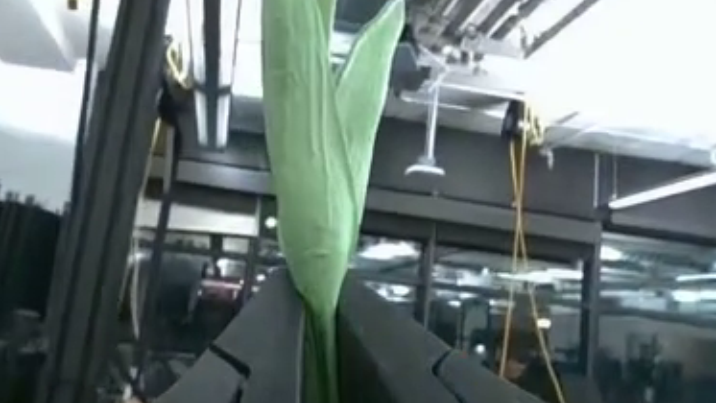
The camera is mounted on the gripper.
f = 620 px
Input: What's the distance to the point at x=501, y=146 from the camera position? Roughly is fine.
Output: roughly 411 centimetres
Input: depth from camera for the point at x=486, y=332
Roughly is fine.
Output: roughly 406 centimetres
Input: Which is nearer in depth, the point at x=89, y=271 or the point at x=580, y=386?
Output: the point at x=89, y=271
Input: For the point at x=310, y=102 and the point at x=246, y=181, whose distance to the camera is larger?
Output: the point at x=246, y=181
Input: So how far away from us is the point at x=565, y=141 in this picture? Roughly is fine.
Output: roughly 411 centimetres
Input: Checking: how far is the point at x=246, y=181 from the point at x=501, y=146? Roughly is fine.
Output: roughly 164 centimetres
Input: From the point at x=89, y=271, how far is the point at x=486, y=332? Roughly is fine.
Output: roughly 383 centimetres
